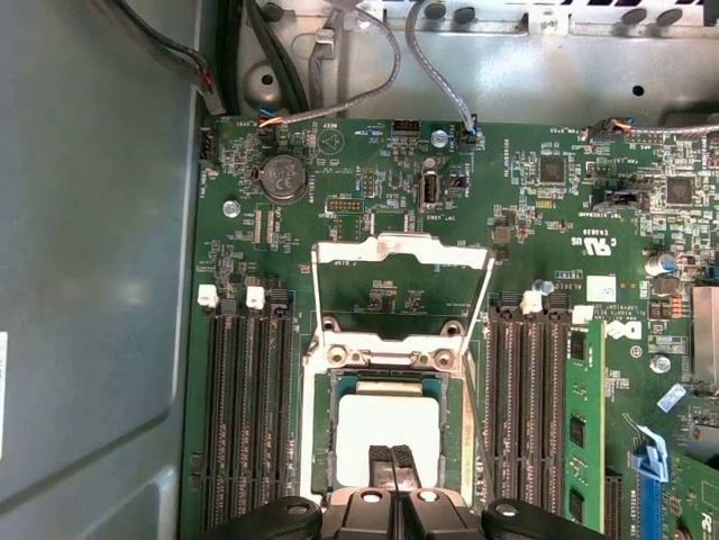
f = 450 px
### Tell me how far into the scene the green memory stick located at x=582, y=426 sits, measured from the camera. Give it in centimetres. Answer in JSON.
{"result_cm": 17.5}

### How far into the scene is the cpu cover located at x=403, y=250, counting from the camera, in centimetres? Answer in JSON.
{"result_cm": 14.8}

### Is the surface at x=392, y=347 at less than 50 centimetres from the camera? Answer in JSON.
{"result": true}

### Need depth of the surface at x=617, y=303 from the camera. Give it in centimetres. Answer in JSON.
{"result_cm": 19.9}

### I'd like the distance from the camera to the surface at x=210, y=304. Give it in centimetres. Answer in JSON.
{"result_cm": 18.5}

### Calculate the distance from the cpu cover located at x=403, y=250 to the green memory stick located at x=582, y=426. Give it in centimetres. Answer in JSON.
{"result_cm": 10.4}

